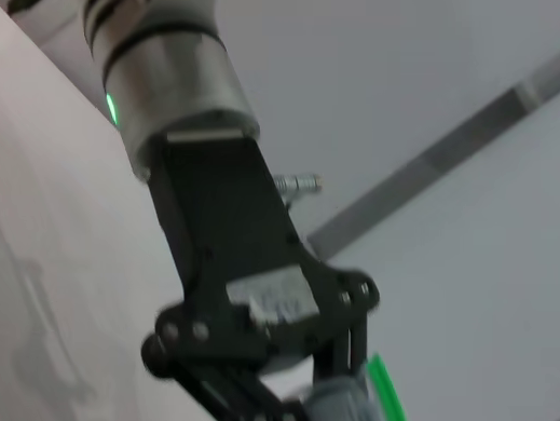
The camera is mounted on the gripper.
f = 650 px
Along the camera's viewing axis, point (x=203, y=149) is 34 centimeters out.
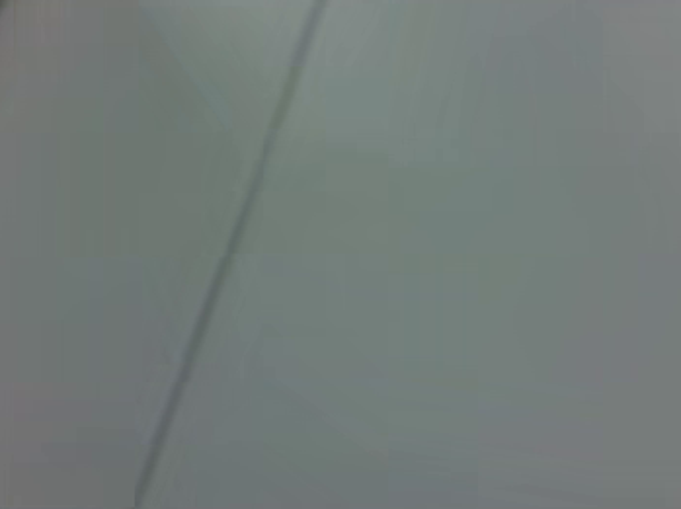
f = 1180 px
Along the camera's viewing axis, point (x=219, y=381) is 75 centimeters out.
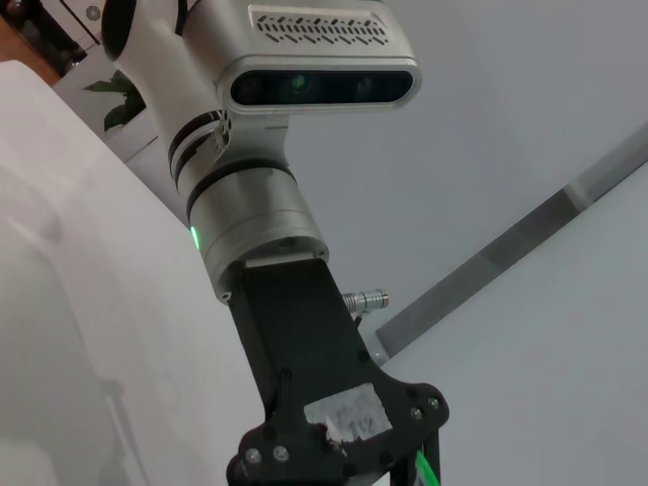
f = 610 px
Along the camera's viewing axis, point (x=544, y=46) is 86 centimeters out.
